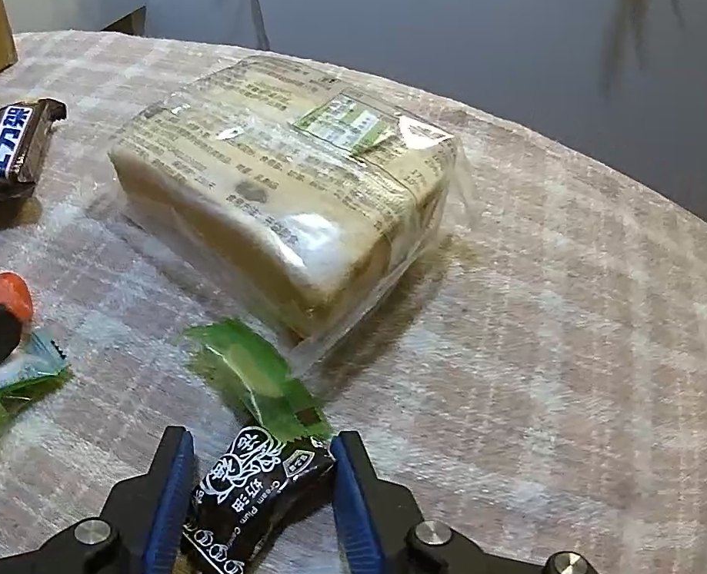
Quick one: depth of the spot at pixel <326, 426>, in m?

0.128 m.

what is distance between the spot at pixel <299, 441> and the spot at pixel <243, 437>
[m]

0.015 m.

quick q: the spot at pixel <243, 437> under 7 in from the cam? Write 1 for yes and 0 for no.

1

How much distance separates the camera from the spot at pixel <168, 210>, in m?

0.146 m.

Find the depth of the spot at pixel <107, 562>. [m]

0.061 m.

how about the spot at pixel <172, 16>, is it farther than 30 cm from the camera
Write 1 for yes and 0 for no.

1

